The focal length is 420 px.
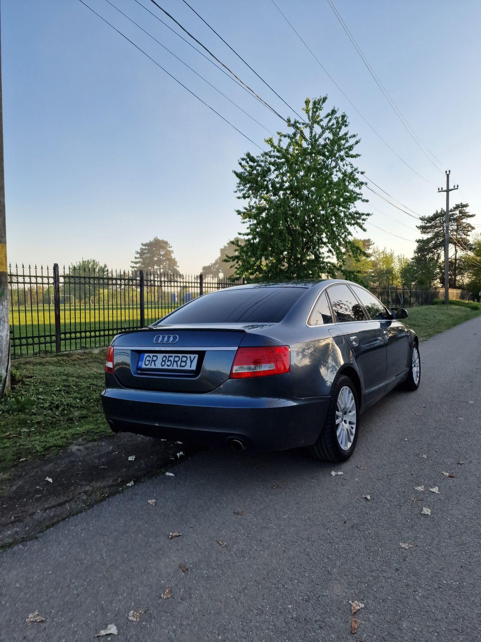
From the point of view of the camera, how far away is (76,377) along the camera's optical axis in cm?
667

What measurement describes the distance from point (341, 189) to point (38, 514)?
11643 mm

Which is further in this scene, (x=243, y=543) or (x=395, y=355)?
(x=395, y=355)

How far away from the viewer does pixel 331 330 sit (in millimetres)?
3637

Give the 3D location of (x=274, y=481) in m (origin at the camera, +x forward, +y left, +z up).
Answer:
(3.29, -0.27, -1.26)

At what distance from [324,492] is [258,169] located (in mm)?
11225

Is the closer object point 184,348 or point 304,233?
point 184,348

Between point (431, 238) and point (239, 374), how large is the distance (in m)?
77.2

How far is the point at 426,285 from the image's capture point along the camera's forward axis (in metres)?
57.4

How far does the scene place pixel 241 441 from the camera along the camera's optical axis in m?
2.89

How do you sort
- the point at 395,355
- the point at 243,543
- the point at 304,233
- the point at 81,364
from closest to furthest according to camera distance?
the point at 243,543
the point at 395,355
the point at 81,364
the point at 304,233

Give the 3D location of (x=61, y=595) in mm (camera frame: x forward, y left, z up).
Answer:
(2049, 877, -1345)

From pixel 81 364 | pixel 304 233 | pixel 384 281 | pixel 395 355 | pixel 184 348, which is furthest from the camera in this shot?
pixel 384 281

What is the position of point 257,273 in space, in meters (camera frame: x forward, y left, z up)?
(12.98, -0.52, 1.47)

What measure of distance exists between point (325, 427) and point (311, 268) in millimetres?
9614

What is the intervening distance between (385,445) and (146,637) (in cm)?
293

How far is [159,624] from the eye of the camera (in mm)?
1854

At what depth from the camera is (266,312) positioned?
3.48 meters

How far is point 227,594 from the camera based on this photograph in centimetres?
204

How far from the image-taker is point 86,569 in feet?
7.38

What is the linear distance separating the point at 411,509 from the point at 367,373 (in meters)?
1.54

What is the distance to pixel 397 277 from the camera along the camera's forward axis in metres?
61.6

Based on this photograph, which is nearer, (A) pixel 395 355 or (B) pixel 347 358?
(B) pixel 347 358
